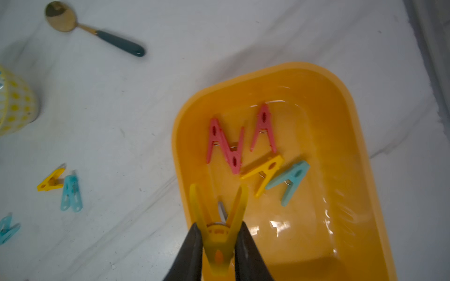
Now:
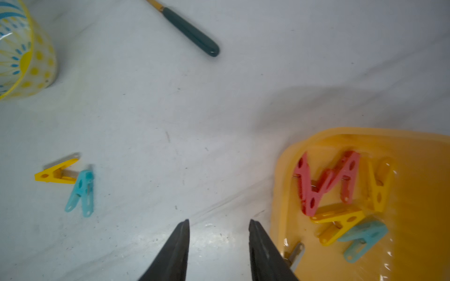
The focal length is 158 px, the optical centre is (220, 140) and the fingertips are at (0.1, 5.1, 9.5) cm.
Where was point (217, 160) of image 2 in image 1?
[163, 142]
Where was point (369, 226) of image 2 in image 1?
[292, 166]
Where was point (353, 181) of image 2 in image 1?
[270, 131]
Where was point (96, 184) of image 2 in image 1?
[80, 185]
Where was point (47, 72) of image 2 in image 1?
[26, 107]
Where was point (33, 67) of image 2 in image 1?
[12, 104]
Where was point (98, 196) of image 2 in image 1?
[84, 194]
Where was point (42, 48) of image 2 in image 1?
[17, 89]
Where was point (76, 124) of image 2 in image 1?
[58, 141]
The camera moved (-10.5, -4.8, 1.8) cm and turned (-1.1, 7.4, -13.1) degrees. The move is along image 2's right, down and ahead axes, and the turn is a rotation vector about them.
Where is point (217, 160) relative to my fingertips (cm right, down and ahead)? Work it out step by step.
Same point in image 1: (163, 142)
Lens distortion: small
With the camera's turn undone = (163, 142) rotated by (1.1, -7.4, 13.1) degrees = (140, 123)
Parallax in x = 140 − 217 = -77 px
Pixels from centre = 140 − 220 = -80 px
Depth = (focal length × move right − pixels from centre × move ahead) / parallax = (158 × (-10.5) − (-80) × 1.8) / (-77) = (-1659 − (-144)) / (-77) = -1515 / (-77) = 19.7 cm
Right of the camera = (x − centre x) × depth / focal length = (217 − 220) × 19.7 / 158 = -0.4 cm
Down from the camera = (y − centre y) × depth / focal length = (160 − 140) × 19.7 / 158 = 2.5 cm
Offset = (right, down, depth) − fingertips = (-0.4, 2.5, 19.7) − (0.1, 5.1, 9.5) = (-0.5, -2.6, 10.2) cm
Between the fingers? no
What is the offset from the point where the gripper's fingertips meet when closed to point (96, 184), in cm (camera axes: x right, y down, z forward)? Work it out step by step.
Same point in image 1: (80, 185)
Lens distortion: small
With the camera's turn undone = (80, 185) rotated by (1.1, -7.4, 13.1) degrees = (32, 148)
Parallax in x = 32 − 96 = -64 px
Pixels from centre = 32 − 220 = -188 px
Depth = (focal length × move right − pixels from centre × move ahead) / parallax = (158 × (-10.5) − (-188) × 1.8) / (-64) = (-1659 − (-338.4)) / (-64) = -1320.6 / (-64) = 20.6 cm
Right of the camera ≈ -16.2 cm
Down from the camera ≈ 5.4 cm
Offset = (right, down, depth) − fingertips = (-16.2, 5.4, 20.6) − (0.1, 5.1, 9.5) = (-16.3, 0.3, 11.1) cm
Between the fingers? no
